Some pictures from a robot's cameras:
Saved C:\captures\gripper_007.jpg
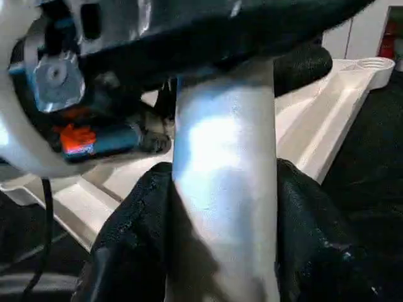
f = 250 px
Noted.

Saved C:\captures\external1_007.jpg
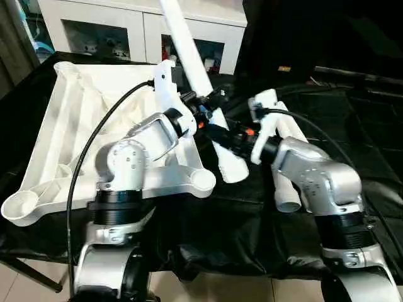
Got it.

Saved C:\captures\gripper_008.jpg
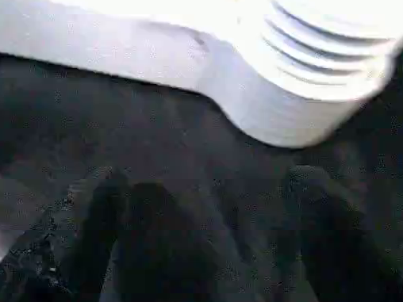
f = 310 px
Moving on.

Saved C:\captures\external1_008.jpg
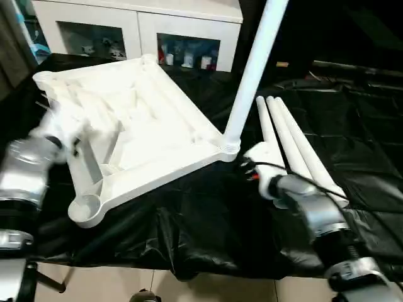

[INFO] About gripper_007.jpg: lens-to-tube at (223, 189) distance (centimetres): 8.4
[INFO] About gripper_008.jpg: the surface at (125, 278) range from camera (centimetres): 10.1
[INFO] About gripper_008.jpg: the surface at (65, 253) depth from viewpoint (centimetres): 6.5
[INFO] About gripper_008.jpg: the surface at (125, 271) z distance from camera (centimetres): 10.2
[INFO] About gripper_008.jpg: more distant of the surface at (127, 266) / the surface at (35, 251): surface at (127, 266)
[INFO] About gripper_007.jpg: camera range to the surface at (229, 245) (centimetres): 8.3
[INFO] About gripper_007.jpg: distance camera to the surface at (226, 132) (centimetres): 8.7
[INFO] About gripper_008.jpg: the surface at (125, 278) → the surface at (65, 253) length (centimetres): 4.2
